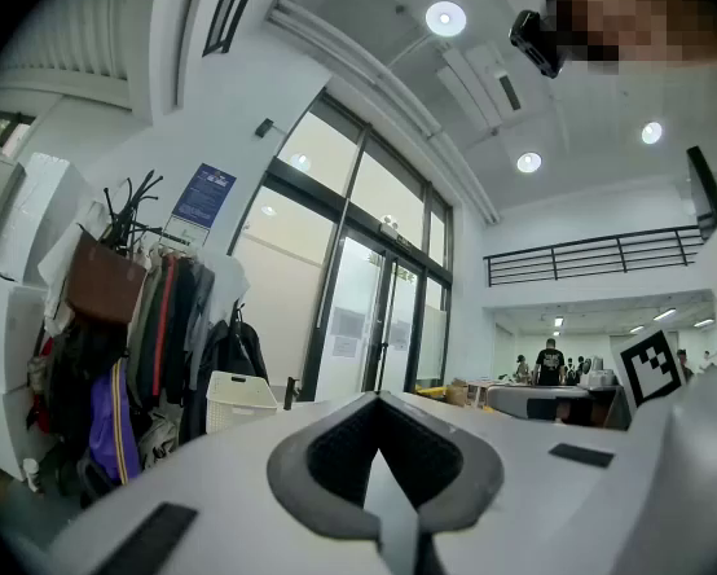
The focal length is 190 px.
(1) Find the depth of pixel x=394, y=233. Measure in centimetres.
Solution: Looks like 259.5 cm.
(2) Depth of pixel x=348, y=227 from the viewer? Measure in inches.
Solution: Pixel x=348, y=227 sits about 88.6 in away.
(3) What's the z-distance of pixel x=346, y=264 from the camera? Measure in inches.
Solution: Somewhere near 86.6 in.
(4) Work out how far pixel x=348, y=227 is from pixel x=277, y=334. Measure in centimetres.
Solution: Straight line: 140.4 cm.
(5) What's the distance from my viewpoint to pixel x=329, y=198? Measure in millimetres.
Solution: Somewhere near 2048 mm.
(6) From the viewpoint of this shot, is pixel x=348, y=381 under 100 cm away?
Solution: no
